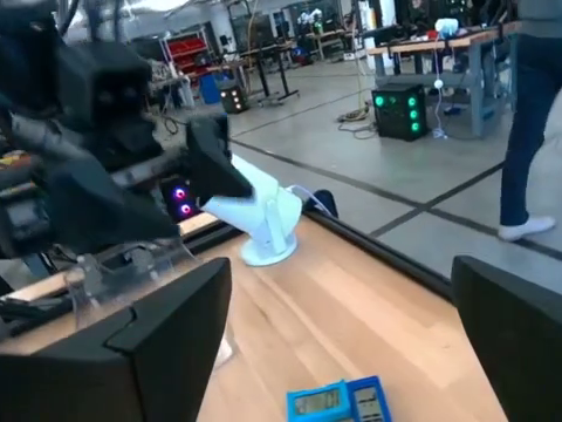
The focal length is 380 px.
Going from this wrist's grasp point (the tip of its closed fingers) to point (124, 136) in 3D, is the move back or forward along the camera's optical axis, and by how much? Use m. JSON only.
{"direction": "forward", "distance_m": 0.174}

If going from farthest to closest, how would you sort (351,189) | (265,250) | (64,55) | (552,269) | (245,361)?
(351,189)
(552,269)
(265,250)
(245,361)
(64,55)

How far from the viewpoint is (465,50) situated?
3.039 metres

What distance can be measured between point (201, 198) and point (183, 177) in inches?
0.90

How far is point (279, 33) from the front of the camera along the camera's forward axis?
592.3cm

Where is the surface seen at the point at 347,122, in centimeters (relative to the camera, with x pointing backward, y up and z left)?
(-466.8, 110.0, -82.8)

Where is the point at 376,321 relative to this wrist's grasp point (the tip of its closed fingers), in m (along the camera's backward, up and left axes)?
(-0.364, -0.122, -0.102)

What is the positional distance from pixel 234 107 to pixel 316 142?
2.490 m

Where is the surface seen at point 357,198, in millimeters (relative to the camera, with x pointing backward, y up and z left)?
(-2760, 91, -567)

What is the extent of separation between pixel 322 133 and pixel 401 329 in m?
4.255

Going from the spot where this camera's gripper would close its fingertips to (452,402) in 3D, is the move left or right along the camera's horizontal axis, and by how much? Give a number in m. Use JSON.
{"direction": "right", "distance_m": 0.146}

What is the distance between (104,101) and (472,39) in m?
3.318

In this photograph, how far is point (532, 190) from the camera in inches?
87.72

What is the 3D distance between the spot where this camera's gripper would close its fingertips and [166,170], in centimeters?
22.4

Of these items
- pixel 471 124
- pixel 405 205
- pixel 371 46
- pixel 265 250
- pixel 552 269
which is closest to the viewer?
pixel 265 250

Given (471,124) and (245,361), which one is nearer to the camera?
(245,361)

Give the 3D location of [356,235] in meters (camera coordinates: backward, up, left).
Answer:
(-0.646, -0.041, -0.131)

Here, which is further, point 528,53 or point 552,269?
point 552,269

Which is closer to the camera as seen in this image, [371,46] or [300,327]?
[300,327]

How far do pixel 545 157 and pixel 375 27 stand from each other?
2.484m

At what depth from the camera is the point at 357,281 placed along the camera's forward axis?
21.69 inches

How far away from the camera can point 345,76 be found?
636.9cm

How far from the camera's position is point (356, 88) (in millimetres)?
5705

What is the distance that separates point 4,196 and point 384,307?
416 millimetres

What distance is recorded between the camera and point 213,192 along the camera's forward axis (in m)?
0.299

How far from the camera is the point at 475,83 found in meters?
3.054

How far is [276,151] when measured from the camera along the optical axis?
14.118ft
